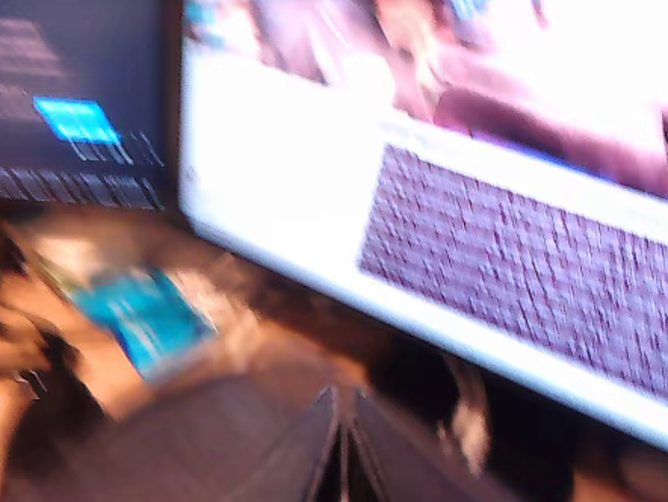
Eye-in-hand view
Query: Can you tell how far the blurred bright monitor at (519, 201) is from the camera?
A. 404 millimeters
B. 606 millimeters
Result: A
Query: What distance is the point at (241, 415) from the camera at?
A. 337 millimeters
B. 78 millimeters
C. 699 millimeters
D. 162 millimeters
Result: A
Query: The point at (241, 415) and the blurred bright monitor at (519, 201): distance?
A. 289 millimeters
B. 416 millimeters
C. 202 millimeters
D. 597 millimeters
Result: C
